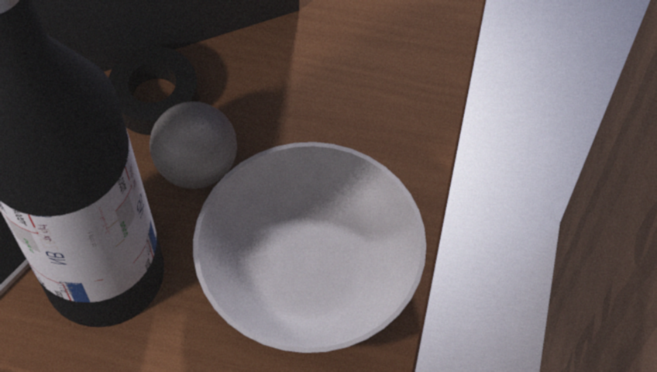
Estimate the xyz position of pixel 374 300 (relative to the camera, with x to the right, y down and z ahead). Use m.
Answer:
(0.028, 0.070, 0.703)

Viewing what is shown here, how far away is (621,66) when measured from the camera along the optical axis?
5.684 feet

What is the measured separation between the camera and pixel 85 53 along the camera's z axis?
2.524 feet

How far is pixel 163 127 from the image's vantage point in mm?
714

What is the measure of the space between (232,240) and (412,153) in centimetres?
13.6

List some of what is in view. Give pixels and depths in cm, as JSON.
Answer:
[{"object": "bowl", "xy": [309, 247], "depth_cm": 72.6}]

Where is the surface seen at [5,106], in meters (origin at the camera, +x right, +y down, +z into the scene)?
(-0.145, -0.036, 0.515)

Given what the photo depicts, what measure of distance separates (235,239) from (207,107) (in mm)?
85

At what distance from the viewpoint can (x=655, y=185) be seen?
36.77 inches

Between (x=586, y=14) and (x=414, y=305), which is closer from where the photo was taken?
(x=414, y=305)

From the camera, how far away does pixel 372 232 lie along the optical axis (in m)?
0.729

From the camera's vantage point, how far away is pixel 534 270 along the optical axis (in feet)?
5.154

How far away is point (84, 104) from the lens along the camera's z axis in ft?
1.755

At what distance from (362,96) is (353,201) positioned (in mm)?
86

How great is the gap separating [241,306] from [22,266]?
141mm

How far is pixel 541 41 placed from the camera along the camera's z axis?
1.754m

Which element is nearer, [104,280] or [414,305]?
[104,280]

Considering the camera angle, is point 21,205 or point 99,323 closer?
point 21,205
